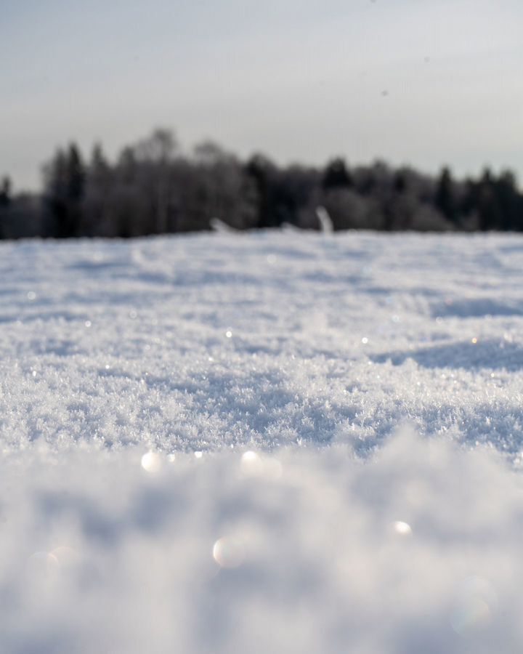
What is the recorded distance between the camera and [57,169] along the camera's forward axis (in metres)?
40.6

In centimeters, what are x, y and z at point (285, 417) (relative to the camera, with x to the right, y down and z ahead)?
(7, 27, 178)

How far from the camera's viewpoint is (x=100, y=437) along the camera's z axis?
1641 mm

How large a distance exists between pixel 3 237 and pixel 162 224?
13188 mm

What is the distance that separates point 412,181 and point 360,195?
6.23 m

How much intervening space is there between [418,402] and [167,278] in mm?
4481

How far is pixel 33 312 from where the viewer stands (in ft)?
13.5

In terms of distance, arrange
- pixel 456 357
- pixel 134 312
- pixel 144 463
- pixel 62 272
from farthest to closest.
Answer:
pixel 62 272 → pixel 134 312 → pixel 456 357 → pixel 144 463

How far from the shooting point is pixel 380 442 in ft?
5.01

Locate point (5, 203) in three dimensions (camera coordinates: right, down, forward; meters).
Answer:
(-18.98, -9.13, 43.75)

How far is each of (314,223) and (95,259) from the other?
31627mm

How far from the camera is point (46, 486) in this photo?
4.14 ft

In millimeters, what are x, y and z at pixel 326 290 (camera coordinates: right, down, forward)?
(596, -336, 5414)

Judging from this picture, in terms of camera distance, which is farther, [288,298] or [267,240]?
[267,240]

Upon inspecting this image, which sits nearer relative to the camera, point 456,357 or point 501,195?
point 456,357

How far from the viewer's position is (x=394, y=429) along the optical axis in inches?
63.6

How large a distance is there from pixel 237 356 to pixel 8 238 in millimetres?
41822

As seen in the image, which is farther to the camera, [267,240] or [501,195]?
[501,195]

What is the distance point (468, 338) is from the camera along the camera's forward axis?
3066 millimetres

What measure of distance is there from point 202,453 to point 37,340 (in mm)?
1745

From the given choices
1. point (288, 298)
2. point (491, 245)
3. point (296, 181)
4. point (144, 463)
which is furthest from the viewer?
point (296, 181)

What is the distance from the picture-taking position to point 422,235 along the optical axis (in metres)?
9.56

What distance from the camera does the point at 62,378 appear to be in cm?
215
